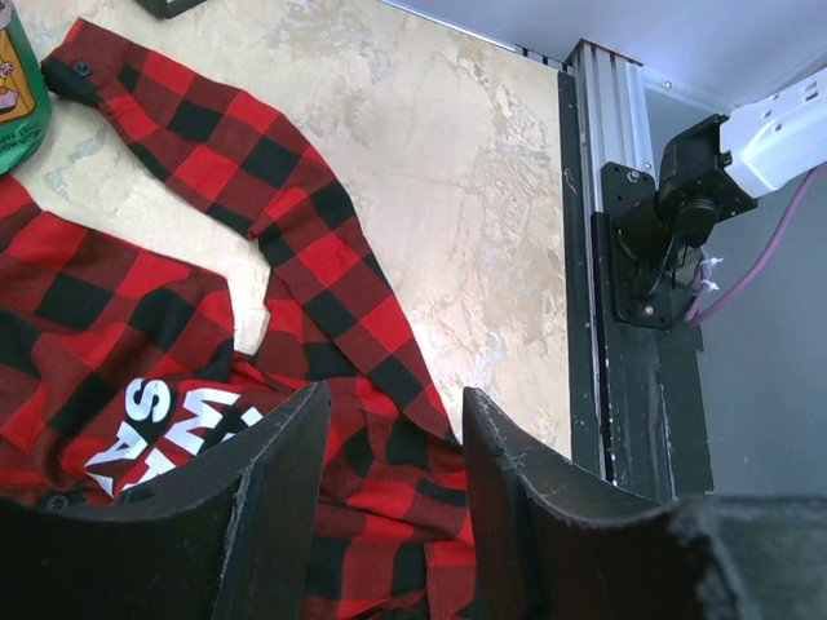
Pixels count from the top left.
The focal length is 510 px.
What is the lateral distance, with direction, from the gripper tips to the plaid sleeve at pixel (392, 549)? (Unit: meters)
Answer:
0.01 meters to the left
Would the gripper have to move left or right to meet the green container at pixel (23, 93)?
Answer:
Left
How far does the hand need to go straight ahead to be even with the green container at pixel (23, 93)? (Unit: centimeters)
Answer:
Approximately 26 centimeters
